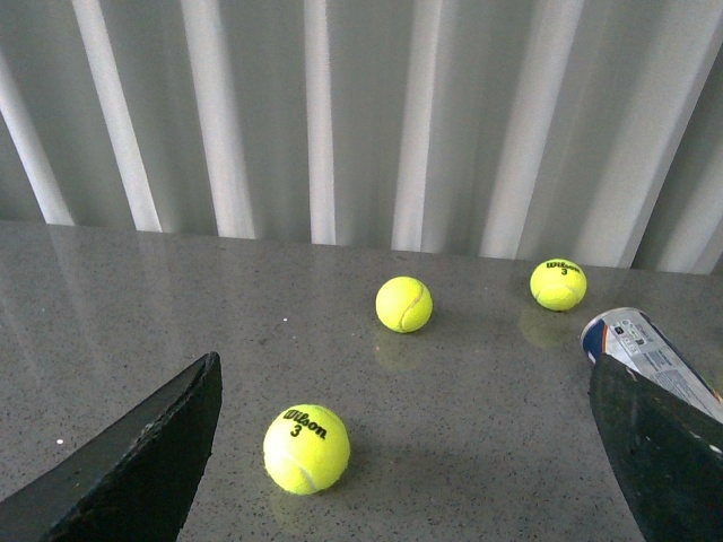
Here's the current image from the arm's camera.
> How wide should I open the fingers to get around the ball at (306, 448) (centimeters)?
6.7
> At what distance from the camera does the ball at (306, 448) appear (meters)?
0.330
